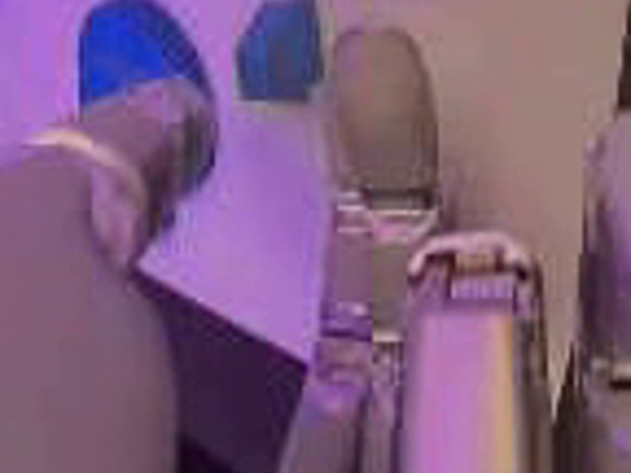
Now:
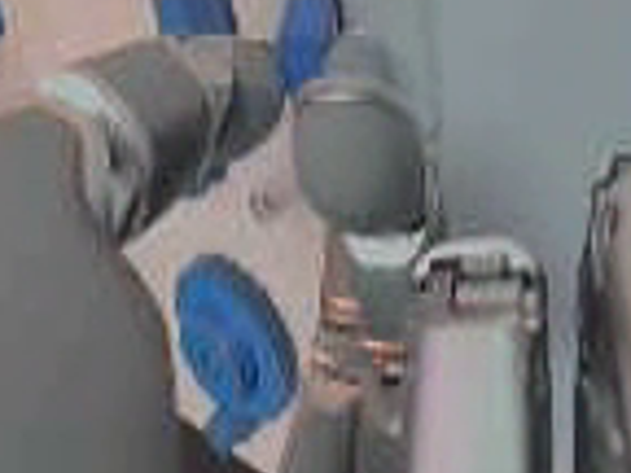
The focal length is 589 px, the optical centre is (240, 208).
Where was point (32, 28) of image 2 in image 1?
out of view
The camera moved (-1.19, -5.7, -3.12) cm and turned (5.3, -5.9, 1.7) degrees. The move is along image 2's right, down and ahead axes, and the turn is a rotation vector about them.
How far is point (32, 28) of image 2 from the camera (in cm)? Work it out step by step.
Match in image 1: out of view, so can't triangulate
Estimated depth ≈ 26.1 cm
